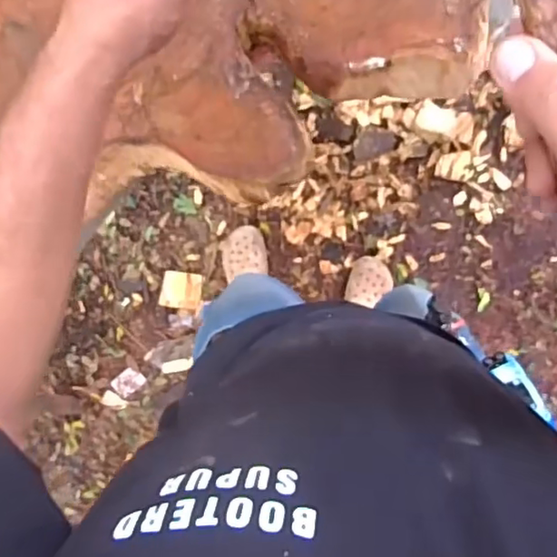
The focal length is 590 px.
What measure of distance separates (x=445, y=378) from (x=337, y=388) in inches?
2.66

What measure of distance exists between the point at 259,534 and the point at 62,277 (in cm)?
20.9

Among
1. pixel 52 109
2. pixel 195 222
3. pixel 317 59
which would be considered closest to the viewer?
pixel 52 109

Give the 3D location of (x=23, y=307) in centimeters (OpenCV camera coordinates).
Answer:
(-15.0, 1.7, 34.9)

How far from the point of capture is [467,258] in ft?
4.772

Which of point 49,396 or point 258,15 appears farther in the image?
point 49,396

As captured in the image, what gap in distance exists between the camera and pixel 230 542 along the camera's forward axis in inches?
9.51

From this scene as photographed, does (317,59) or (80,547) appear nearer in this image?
(80,547)

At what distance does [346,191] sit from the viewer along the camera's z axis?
4.757ft

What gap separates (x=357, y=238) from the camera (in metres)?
1.468

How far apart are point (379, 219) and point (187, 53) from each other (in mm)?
983

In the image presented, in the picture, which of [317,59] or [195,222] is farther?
[195,222]

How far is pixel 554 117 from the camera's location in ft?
0.815

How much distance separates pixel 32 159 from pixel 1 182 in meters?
0.021

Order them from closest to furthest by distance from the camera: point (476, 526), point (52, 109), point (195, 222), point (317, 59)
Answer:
1. point (476, 526)
2. point (52, 109)
3. point (317, 59)
4. point (195, 222)

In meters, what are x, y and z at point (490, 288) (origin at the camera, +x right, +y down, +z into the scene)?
(0.525, 0.026, 1.452)

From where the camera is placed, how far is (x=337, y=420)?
31.7 centimetres

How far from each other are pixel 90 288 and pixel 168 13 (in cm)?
130.7

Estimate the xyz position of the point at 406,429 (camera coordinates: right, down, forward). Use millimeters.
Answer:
(67, 79, 308)

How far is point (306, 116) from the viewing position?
1.469 meters

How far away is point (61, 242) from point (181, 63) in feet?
0.835

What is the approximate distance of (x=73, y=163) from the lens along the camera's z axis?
1.154 feet

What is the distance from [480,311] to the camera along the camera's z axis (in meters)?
1.472
